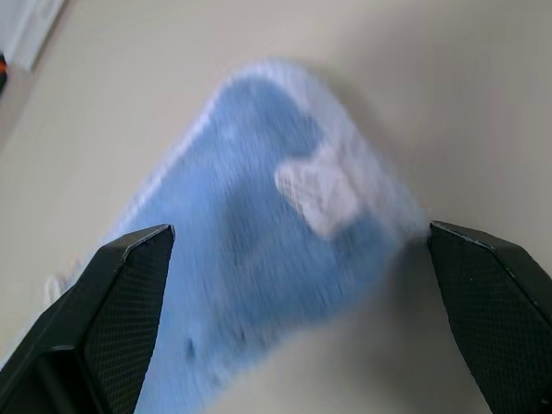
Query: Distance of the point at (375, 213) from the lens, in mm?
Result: 88 mm
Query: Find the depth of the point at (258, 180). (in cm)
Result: 11.5 cm
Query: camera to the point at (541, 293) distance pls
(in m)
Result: 0.064 m
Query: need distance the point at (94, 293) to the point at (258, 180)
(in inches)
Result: 2.5 in
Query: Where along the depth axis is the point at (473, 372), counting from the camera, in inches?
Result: 3.0 in
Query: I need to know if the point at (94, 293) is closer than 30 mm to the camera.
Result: No
